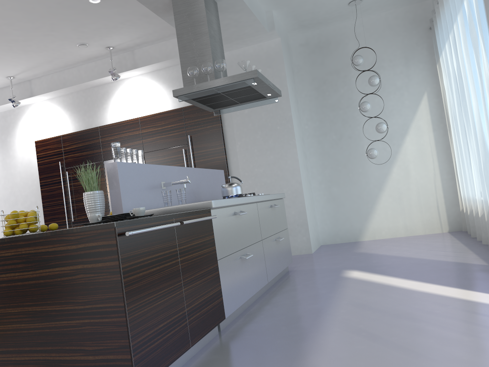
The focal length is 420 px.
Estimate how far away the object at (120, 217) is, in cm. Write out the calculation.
Edge pixels: (101, 220), (134, 216)
Real size ≈ 22.6 cm
Apparent size = √((134 - 101)² + (220 - 216)²) = 33 px
Depth = focal length · real size / apparent size = 420 · 22.6 / 33 = 287.6 cm
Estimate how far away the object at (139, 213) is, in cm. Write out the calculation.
Edge pixels: (130, 216), (153, 214)
Real size ≈ 14.7 cm
Apparent size = √((153 - 130)² + (216 - 214)²) = 23 px
Depth = focal length · real size / apparent size = 420 · 14.7 / 23 = 268.4 cm
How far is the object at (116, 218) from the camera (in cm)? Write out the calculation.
Edge pixels: (101, 221), (136, 217)
Real size ≈ 24.1 cm
Apparent size = √((136 - 101)² + (221 - 217)²) = 35 px
Depth = focal length · real size / apparent size = 420 · 24.1 / 35 = 289.2 cm
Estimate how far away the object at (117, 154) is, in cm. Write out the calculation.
Edge pixels: (116, 146), (116, 161)
Real size ≈ 11.8 cm
Apparent size = 161 - 146 = 15 px
Depth = focal length · real size / apparent size = 420 · 11.8 / 15 = 330.4 cm
